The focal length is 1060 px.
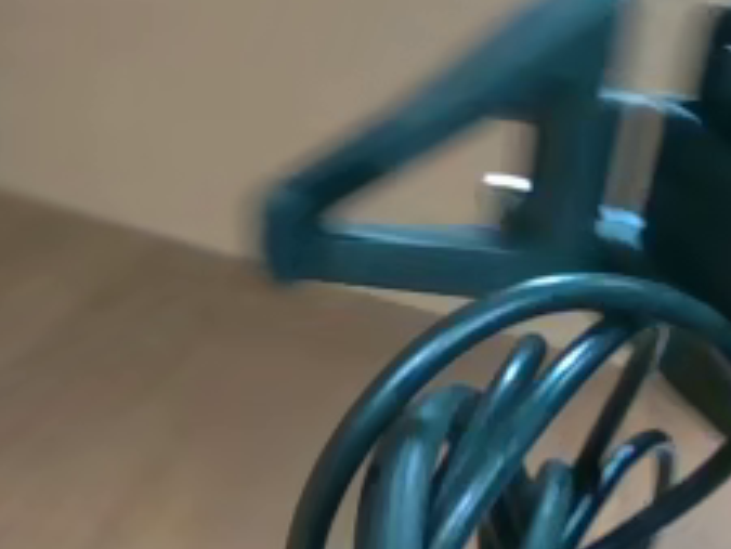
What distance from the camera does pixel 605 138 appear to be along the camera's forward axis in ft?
0.643

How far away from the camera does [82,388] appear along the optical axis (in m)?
0.735

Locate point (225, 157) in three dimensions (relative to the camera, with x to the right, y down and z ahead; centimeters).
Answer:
(-11.8, -10.0, 89.7)

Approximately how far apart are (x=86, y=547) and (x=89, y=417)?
0.121 m

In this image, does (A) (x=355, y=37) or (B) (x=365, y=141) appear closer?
(B) (x=365, y=141)

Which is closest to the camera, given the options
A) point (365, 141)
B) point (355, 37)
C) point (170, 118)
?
point (365, 141)

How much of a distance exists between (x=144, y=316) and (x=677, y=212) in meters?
0.674

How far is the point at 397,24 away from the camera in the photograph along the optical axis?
0.800m

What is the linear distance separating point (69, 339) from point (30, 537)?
20.6 cm

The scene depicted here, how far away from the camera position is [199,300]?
0.858 meters

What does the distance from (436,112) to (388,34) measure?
64.8 cm

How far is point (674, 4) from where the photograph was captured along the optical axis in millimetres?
733

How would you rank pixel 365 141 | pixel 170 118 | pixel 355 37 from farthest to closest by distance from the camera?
pixel 170 118 > pixel 355 37 > pixel 365 141

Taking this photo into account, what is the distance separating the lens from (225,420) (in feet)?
2.383

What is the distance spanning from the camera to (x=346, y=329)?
2.815ft

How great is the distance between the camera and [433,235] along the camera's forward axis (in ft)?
0.642

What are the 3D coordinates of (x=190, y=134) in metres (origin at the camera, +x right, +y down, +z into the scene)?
(-0.148, -0.119, 0.899)

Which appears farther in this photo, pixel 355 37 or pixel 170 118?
pixel 170 118

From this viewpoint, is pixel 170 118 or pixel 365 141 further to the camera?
pixel 170 118

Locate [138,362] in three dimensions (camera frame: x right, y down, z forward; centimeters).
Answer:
(-16.4, 6.3, 77.2)

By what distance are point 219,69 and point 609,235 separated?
698mm

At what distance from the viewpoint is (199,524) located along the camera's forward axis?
2.091 ft

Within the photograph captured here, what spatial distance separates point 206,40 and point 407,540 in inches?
31.81
